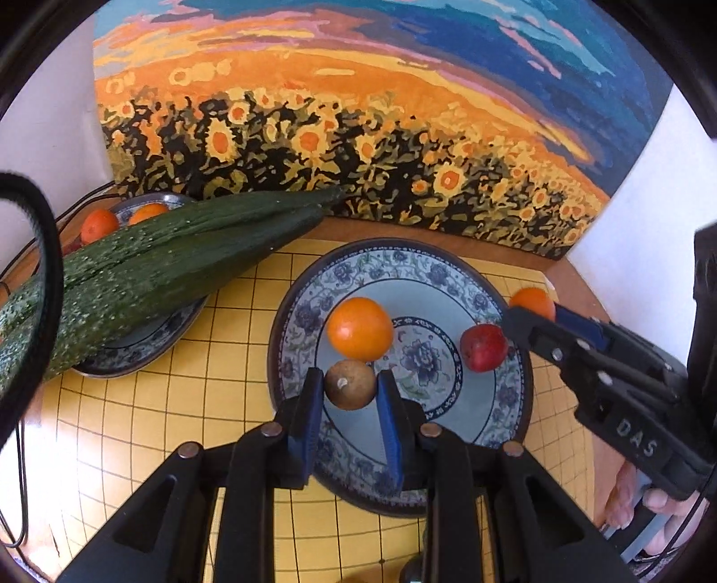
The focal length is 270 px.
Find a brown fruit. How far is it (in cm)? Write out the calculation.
Pixel: (349, 383)
Edges: (350, 359), (350, 410)
Span in the image = 410 - 359 = 51 px
Real span: about 2.2 cm
Distance = focal length * real span / span in the image = 270 * 2.2 / 51 = 11.6 cm
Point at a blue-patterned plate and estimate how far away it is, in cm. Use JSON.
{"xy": [431, 294], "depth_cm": 18.9}
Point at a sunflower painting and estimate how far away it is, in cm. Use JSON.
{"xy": [498, 122], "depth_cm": 14.3}
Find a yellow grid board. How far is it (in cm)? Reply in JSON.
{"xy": [220, 367], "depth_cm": 14.1}
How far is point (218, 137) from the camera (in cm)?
14.5
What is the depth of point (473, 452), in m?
0.068
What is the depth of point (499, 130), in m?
0.148
